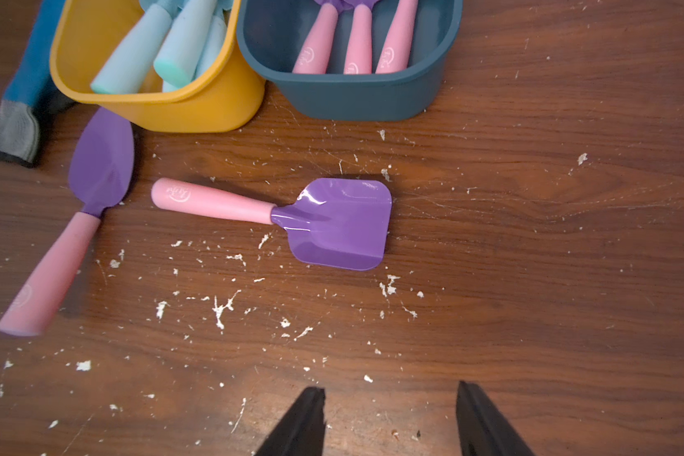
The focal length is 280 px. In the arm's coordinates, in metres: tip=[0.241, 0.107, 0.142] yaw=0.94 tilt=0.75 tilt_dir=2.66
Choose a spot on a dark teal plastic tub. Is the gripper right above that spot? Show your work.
Dark teal plastic tub: pixel (334, 95)
Going straight down, the gripper lands at: (404, 362)
Gap right in the image: about -0.046 m
Gap up in the image: about 0.180 m
Image right, in the arm's axes = (cos(yaw), sin(yaw)) = (cos(0.94), sin(0.94)) = (0.590, 0.808)
Image up, in the arm's axes = (-sin(yaw), cos(yaw)) = (-0.808, 0.590)
Move = gap right * image right + gap up * image up = -0.046 * (0.590, 0.808) + 0.180 * (-0.808, 0.590) = (-0.173, 0.069) m
Goal = tip + move = (0.241, 0.107) + (-0.173, 0.069) = (0.068, 0.176) m
Distance to move = sqrt((-0.173)^2 + 0.069^2) = 0.186 m
Lined up (within 0.02 m)? 0.186 >= 0.02, so no
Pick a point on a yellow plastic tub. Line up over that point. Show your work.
Yellow plastic tub: pixel (218, 102)
Going straight down, the gripper lands at: (404, 362)
Gap right in the image: about -0.146 m
Gap up in the image: about 0.188 m
Image right, in the arm's axes = (cos(yaw), sin(yaw)) = (cos(0.94), sin(0.94)) = (0.590, 0.808)
Image up, in the arm's axes = (-sin(yaw), cos(yaw)) = (-0.808, 0.590)
Move = gap right * image right + gap up * image up = -0.146 * (0.590, 0.808) + 0.188 * (-0.808, 0.590) = (-0.238, -0.007) m
Goal = tip + move = (0.241, 0.107) + (-0.238, -0.007) = (0.003, 0.100) m
Distance to move = sqrt((-0.238)^2 + (-0.007)^2) = 0.238 m
Lined up before the move (within 0.02 m)? 0.238 >= 0.02, so no
